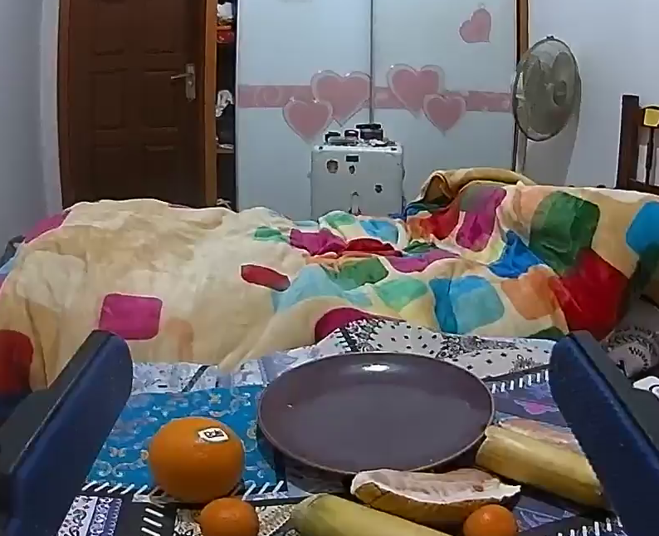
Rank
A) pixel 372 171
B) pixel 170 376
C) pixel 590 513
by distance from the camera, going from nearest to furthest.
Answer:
1. pixel 590 513
2. pixel 170 376
3. pixel 372 171

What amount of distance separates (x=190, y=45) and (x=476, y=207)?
206.6 cm

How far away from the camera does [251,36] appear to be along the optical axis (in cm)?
205.6

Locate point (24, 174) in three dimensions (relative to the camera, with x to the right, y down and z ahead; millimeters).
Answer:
(-1588, -429, 2278)

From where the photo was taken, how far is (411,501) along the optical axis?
0.917 ft

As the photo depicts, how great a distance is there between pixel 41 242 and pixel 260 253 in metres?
0.405

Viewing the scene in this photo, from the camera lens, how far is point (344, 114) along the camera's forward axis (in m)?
2.213

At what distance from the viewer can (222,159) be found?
2.244 meters

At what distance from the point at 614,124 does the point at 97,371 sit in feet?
6.852

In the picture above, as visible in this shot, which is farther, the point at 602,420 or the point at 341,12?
the point at 341,12

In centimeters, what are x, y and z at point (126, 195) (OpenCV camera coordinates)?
(-114.5, -37.9, 269.9)

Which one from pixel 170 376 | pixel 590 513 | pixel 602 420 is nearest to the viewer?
pixel 602 420

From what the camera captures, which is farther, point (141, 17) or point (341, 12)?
point (141, 17)

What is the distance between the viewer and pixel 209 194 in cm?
218.9

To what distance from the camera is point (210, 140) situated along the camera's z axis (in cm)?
211.1

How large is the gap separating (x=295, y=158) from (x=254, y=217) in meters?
1.139

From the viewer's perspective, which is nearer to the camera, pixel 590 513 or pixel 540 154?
pixel 590 513

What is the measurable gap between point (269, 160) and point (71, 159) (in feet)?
4.137

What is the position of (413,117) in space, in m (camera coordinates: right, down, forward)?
(0.390, -0.688, 2.262)

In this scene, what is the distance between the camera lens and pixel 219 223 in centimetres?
111.9

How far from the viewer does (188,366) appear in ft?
2.002

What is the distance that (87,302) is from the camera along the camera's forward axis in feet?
2.317

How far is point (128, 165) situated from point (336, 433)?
8.551 feet
